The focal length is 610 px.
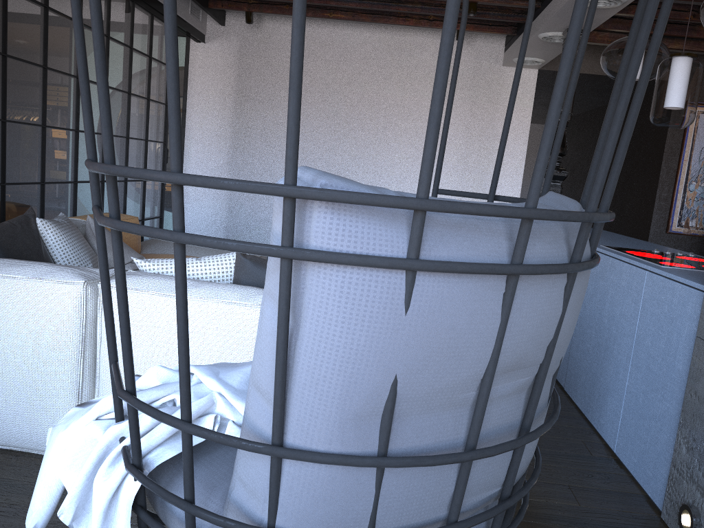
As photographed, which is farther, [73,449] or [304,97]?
[304,97]

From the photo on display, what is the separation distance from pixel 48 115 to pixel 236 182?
411cm

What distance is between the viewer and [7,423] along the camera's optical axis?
2.12m

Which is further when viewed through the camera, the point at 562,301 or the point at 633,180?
the point at 633,180

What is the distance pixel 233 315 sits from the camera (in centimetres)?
204

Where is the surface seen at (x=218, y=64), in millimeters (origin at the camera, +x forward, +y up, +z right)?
(7001, 2331, -1528)

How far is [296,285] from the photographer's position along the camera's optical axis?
599 mm

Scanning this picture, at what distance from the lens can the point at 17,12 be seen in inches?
143

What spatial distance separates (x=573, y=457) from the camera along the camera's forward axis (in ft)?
8.50

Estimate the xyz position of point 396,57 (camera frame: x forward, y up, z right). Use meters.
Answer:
(6.86, 2.37, 0.50)

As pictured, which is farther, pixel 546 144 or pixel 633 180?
pixel 633 180

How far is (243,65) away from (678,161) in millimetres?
5024

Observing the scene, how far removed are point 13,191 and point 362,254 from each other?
387 centimetres

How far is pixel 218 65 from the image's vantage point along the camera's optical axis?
23.0 feet

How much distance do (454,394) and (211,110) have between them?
6952 millimetres

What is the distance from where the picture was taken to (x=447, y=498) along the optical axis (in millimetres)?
700

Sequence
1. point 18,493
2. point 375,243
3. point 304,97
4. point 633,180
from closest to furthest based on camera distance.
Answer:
point 375,243 → point 18,493 → point 304,97 → point 633,180

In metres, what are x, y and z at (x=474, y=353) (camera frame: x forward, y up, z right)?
(0.63, -0.09, 0.13)

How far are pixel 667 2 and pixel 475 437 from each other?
57 centimetres

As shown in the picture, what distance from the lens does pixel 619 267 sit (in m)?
2.82

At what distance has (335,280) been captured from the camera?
0.58m

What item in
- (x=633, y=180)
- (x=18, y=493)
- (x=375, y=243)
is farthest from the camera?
(x=633, y=180)

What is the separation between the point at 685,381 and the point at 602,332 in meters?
0.83
